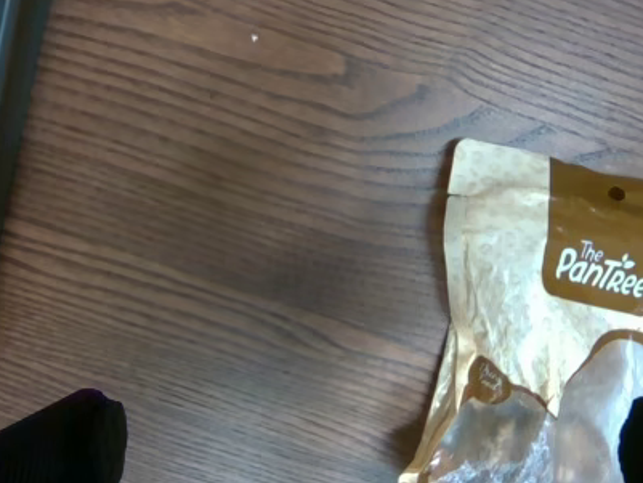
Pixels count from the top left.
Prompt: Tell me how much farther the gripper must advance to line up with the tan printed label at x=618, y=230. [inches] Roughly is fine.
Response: About 5 inches.

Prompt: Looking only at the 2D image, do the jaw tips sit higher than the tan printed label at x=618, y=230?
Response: No.

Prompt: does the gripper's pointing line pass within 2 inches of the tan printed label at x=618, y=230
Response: No.

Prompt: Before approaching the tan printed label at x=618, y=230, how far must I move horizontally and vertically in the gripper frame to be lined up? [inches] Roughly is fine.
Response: Right 4 inches, down 1 inch.

